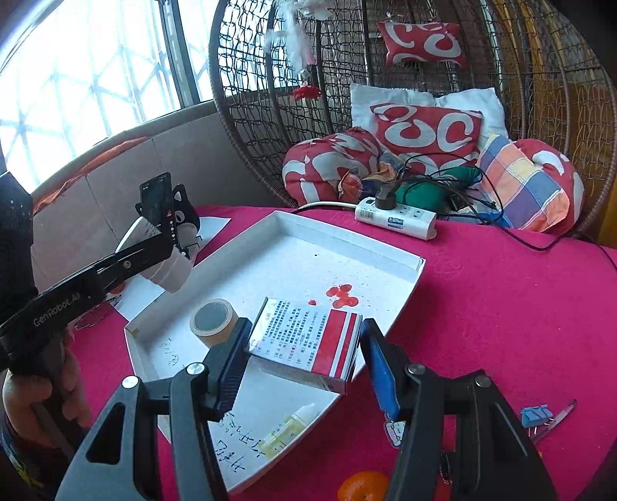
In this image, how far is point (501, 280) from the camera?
0.232 m

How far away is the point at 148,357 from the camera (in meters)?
0.249

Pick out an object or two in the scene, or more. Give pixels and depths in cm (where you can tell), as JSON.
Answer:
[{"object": "power strip", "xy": [395, 222], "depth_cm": 33.6}, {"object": "small yellow bottle", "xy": [287, 430], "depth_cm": 15.7}, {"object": "blue clip", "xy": [533, 416]}]

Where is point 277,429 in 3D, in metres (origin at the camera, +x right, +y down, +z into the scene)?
(-0.023, 0.139, 0.159)

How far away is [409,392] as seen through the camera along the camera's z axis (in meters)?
0.068

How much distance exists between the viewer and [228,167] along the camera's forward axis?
69.1cm

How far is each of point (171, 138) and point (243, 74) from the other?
260mm

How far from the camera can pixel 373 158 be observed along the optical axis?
1.865ft

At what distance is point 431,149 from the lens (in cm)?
60.4

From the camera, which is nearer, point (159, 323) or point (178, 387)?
point (178, 387)

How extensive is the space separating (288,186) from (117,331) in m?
0.441

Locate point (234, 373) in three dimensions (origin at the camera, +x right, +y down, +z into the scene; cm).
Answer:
(-2.9, 4.7, 8.8)

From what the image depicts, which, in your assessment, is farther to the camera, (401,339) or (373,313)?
(373,313)

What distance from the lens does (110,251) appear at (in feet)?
1.339

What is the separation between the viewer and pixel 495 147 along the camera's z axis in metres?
0.419

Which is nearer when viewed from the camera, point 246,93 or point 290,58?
point 290,58

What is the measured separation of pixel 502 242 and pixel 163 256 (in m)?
0.431

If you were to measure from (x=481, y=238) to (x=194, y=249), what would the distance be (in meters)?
0.497
